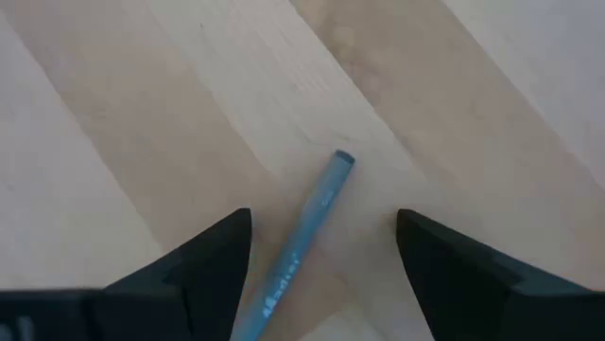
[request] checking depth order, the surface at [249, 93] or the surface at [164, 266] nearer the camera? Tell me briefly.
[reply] the surface at [164, 266]
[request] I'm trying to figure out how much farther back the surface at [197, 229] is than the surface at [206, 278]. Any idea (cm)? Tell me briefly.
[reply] Estimated 4.8 centimeters.
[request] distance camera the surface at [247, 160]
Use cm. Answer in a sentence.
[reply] Its depth is about 11.4 centimeters.
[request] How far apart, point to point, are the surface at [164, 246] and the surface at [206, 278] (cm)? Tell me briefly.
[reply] Best guess: 5.7 centimeters.
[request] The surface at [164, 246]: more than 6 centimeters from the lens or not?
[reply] Yes
